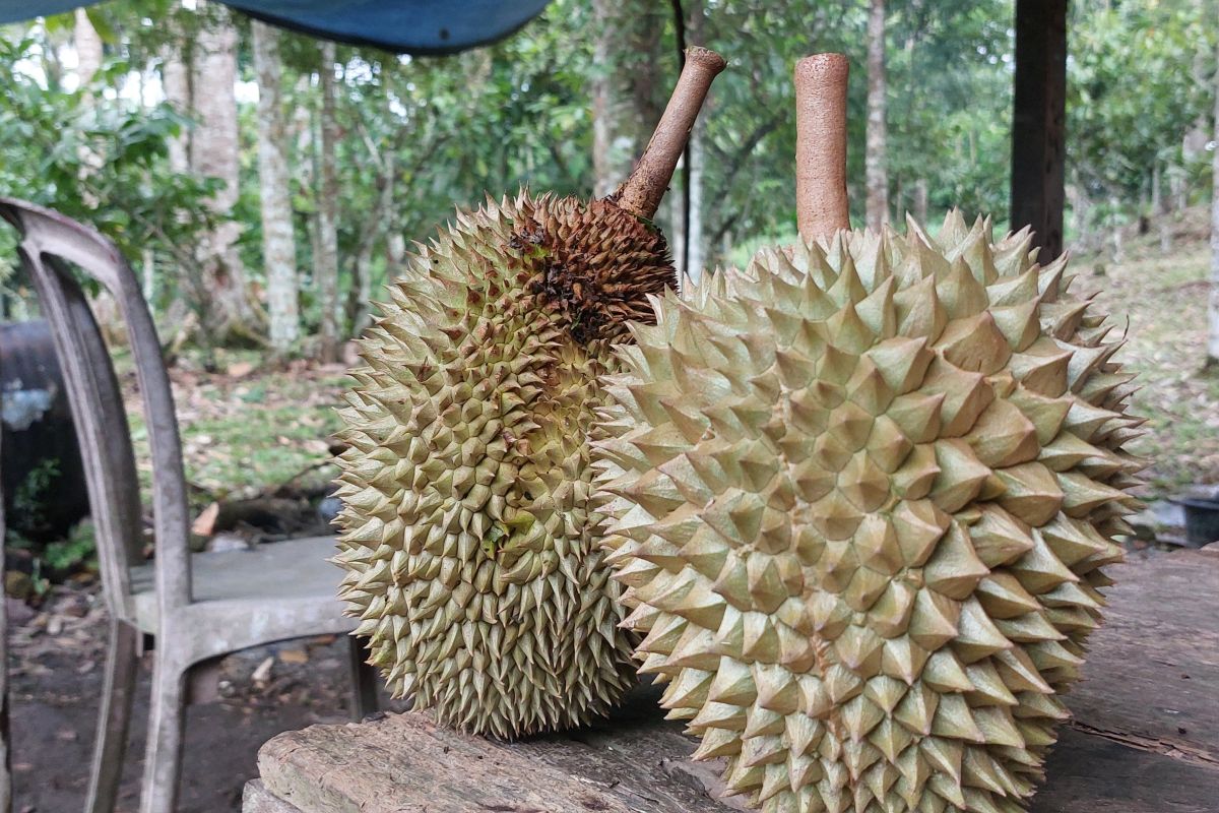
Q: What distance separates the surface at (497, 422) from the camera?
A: 4.9 feet.
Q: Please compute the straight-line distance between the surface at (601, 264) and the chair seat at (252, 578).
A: 3.5 feet.
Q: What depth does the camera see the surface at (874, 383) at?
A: 4.2 feet.
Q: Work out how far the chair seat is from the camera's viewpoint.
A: 7.6 feet.
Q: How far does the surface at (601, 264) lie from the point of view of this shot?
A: 5.1 feet.
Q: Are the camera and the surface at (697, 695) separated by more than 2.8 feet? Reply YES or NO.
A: YES.
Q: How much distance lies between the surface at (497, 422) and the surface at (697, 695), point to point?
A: 1.2 feet.
